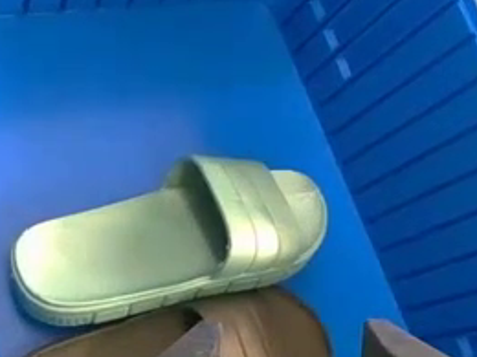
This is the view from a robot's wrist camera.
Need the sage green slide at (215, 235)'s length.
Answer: approx. 25.1 cm
